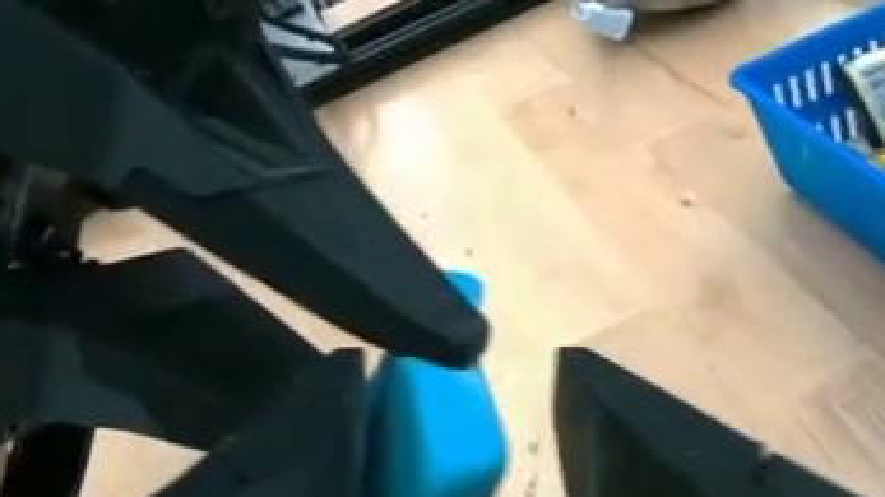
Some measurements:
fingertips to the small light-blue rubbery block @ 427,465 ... 2.4cm
